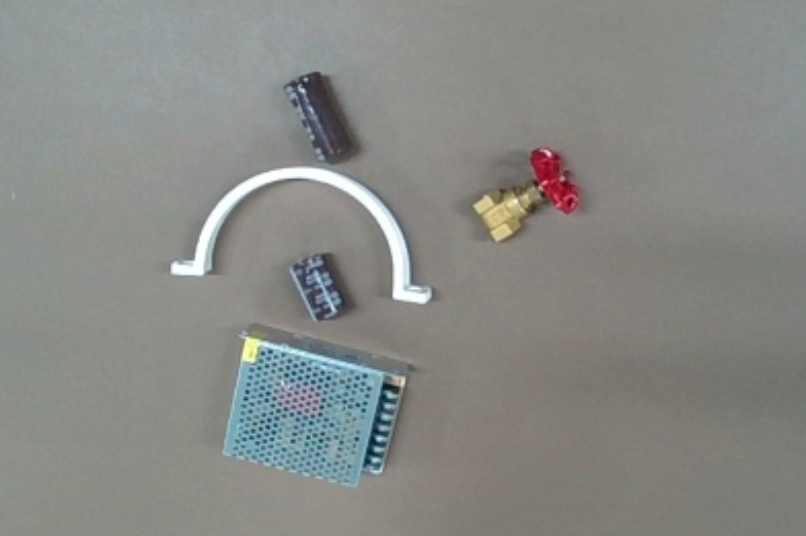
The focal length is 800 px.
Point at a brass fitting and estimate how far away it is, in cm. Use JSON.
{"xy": [504, 208], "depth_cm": 59.0}
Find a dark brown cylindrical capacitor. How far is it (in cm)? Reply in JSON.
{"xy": [307, 91], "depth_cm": 58.0}
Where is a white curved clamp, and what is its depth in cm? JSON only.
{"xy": [408, 292], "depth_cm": 60.5}
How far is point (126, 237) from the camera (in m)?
0.63
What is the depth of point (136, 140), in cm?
61.4
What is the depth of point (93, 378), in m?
0.66
